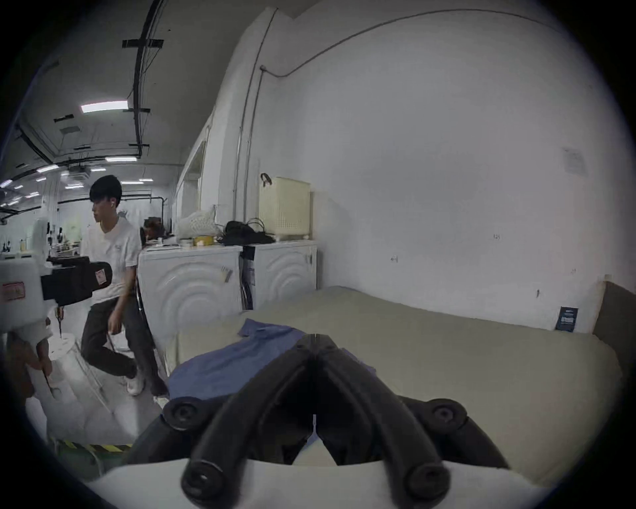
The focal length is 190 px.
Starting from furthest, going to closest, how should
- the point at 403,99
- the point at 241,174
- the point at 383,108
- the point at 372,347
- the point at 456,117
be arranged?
the point at 241,174 > the point at 383,108 > the point at 403,99 > the point at 456,117 > the point at 372,347

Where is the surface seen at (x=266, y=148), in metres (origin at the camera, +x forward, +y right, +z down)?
(1.941, -0.608, -1.246)

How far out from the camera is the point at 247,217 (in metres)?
1.910

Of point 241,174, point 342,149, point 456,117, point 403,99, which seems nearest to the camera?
point 456,117

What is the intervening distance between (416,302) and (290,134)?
6.542 feet

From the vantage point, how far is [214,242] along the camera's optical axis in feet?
3.586

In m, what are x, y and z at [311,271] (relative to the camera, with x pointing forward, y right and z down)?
(1.466, -0.049, 0.133)

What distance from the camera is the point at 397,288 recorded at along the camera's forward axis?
3.833ft

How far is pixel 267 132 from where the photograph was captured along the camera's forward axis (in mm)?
1904

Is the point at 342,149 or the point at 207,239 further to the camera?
the point at 342,149

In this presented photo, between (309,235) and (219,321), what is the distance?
3.600 ft

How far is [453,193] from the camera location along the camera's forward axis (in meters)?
0.869

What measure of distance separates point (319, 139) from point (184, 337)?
1767 millimetres

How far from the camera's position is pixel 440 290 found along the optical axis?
96.7 cm

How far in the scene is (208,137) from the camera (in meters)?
2.052

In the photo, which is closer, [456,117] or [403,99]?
[456,117]

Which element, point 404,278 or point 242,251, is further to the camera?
point 404,278

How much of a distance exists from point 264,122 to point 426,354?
2.569 m

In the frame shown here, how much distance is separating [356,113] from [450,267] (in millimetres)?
1336

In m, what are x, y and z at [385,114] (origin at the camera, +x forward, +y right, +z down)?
(1.072, 0.488, -1.022)

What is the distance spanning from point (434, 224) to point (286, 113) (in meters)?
2.026

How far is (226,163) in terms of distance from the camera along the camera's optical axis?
164.5cm

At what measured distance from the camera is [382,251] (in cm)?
123.3
